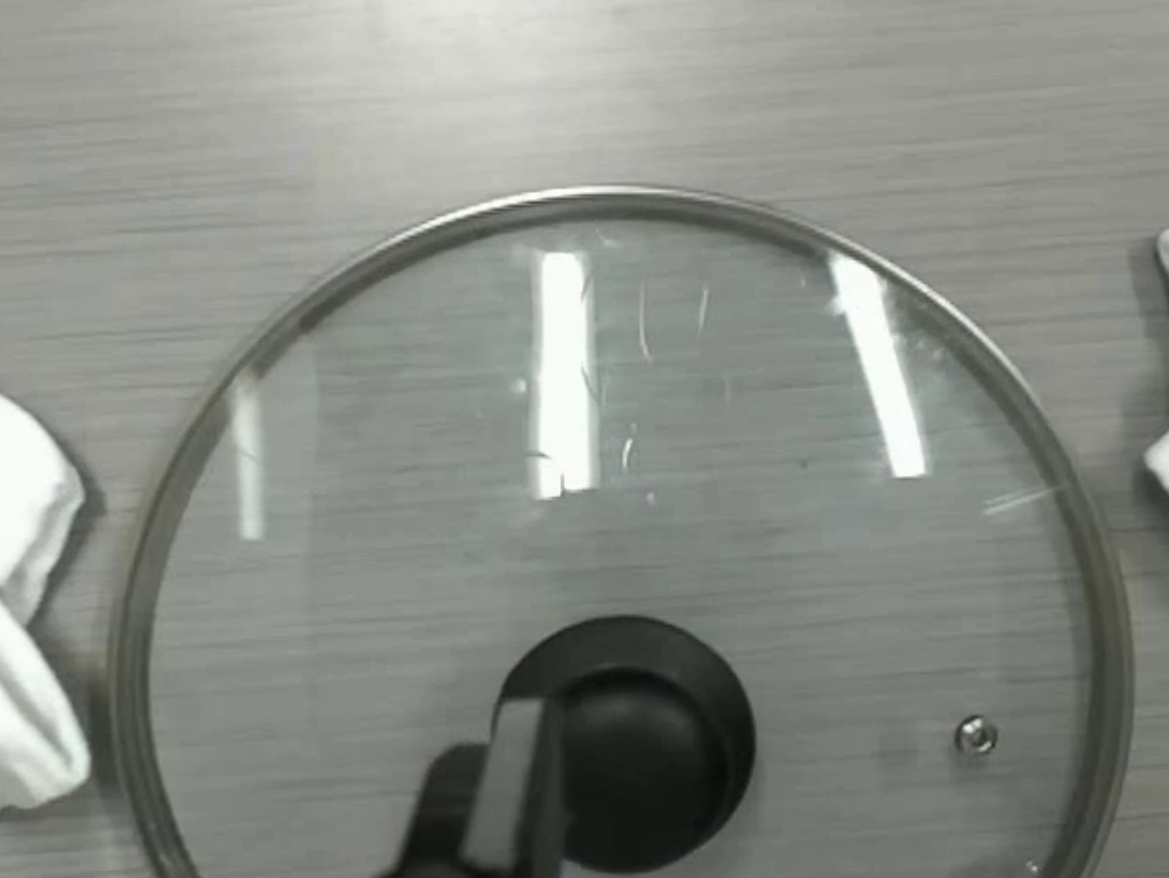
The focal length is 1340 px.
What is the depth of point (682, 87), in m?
0.308
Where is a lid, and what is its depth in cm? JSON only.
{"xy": [616, 409], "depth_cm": 32.2}
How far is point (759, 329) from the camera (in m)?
0.317
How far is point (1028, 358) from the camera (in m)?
0.319
